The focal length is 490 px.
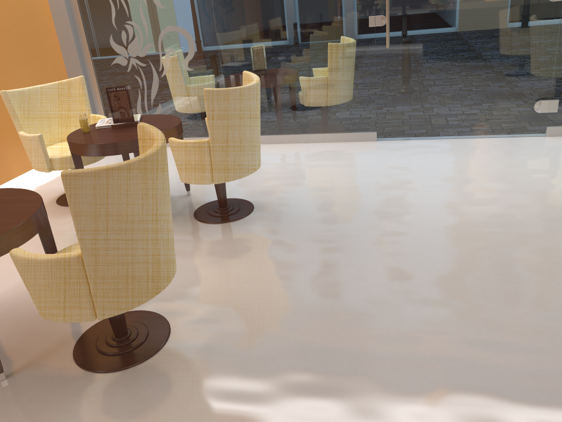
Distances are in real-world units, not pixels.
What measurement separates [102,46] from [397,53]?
3232 mm

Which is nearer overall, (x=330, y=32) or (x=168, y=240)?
(x=168, y=240)

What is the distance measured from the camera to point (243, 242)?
333 cm

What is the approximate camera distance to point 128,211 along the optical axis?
1894 millimetres

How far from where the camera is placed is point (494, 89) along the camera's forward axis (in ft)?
15.6

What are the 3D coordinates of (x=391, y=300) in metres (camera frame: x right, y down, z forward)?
(0.58, 0.47, 2.56)

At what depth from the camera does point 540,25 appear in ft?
14.6

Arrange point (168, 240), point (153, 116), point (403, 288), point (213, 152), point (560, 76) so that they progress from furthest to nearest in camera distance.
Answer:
point (560, 76) > point (153, 116) > point (213, 152) > point (403, 288) > point (168, 240)

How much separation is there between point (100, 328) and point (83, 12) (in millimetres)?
4130

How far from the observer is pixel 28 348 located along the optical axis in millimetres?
2465

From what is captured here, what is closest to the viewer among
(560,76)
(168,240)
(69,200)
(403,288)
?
(69,200)

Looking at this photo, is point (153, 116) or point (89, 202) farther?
point (153, 116)

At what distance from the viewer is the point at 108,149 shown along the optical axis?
344cm

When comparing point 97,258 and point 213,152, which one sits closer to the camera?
point 97,258

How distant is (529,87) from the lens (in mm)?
4666

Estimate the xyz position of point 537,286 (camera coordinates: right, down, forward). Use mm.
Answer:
(1340, 395, 2548)

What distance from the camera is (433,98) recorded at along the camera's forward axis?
4.90 metres

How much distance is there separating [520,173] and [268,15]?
2834mm

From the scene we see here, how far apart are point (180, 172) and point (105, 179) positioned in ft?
5.53

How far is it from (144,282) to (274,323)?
73cm

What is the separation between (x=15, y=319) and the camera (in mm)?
2716

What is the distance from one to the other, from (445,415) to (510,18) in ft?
12.9

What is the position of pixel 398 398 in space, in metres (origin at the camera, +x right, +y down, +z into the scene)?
(0.47, 0.75, 1.95)
